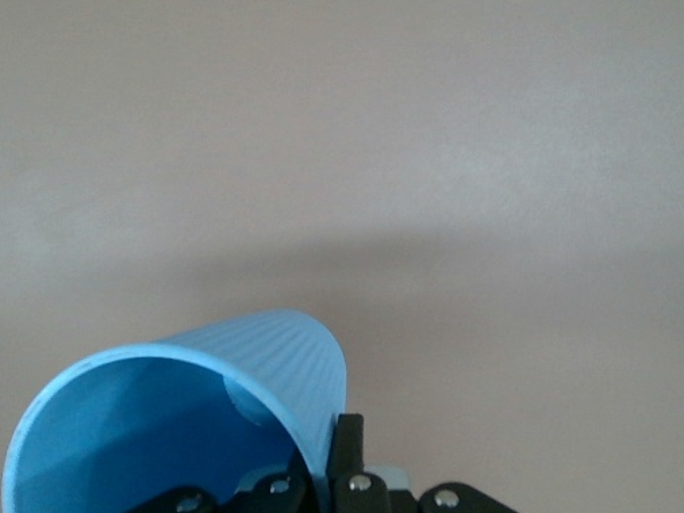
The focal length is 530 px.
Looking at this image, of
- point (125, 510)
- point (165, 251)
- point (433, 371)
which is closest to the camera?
point (125, 510)

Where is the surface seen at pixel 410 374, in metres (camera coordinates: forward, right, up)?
(0.428, 0.056, -0.096)

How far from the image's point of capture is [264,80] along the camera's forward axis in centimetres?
42.6

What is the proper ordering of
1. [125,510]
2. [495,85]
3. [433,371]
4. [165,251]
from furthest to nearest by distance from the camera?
[165,251]
[433,371]
[495,85]
[125,510]

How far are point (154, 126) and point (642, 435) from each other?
470 mm

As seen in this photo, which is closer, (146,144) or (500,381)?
(500,381)

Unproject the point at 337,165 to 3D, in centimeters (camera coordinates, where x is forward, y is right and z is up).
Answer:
(42.2, -0.3, 7.3)

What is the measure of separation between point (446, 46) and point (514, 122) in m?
0.08

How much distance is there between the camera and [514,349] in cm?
41.3

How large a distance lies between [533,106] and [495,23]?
69 millimetres

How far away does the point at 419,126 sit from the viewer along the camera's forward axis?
0.41m

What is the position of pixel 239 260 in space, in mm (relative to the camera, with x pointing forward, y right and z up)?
(443, -85, -3)

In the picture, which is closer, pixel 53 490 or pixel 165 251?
pixel 53 490

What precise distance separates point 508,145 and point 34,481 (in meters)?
0.36

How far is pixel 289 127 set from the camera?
1.397 feet

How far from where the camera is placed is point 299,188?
0.43 meters

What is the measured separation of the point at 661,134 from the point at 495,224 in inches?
5.51

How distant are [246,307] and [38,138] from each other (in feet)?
0.77

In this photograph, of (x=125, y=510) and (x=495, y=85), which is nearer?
(x=125, y=510)

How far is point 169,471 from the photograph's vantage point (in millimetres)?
186

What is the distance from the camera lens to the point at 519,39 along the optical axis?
1.280 feet

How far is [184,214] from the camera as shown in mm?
447

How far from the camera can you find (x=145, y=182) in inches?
17.72
